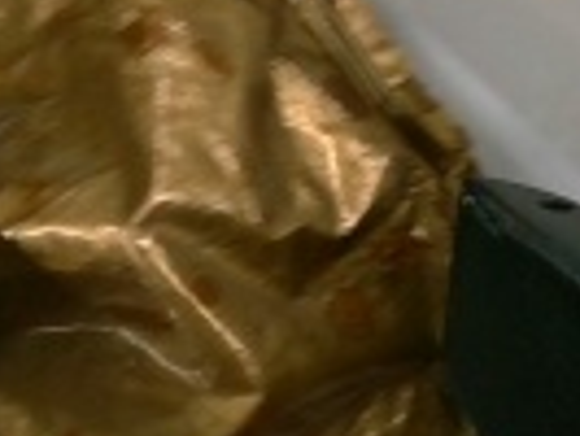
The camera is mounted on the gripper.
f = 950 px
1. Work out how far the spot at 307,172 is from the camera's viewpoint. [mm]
86
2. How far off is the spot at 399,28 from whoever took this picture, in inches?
5.3
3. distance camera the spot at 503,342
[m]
0.082
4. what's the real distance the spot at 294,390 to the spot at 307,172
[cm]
1.9
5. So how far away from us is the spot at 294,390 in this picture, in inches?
3.3
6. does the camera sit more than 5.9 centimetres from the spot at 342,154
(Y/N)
Y
